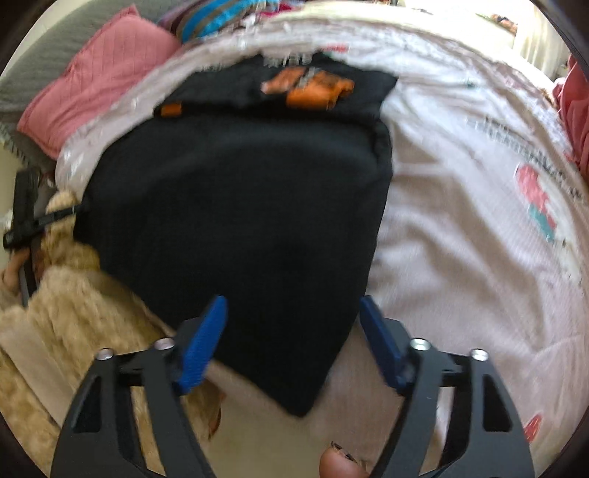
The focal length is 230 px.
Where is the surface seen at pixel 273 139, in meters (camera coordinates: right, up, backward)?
(-0.018, 0.097, -0.199)

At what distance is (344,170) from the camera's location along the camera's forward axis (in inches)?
6.78

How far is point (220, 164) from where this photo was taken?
19.3 cm

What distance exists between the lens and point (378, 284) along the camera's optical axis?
13.8 centimetres

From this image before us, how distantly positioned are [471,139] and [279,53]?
0.41 m

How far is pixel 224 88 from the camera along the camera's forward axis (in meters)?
0.28

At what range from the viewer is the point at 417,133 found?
204 millimetres

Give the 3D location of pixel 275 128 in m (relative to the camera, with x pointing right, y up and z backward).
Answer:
(-0.019, 0.124, -0.224)

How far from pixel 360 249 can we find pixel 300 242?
39mm

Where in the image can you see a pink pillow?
(92, 99)

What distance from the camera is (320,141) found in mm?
196

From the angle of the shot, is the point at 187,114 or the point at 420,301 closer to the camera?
the point at 420,301

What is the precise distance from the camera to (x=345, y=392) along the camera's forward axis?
0.382ft

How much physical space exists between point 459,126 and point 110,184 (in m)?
0.48

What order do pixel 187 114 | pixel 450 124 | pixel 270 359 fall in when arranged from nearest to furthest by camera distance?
pixel 270 359 → pixel 450 124 → pixel 187 114

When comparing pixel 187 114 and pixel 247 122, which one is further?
pixel 187 114

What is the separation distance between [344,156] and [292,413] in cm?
20.0

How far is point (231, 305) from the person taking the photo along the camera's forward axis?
0.479 feet
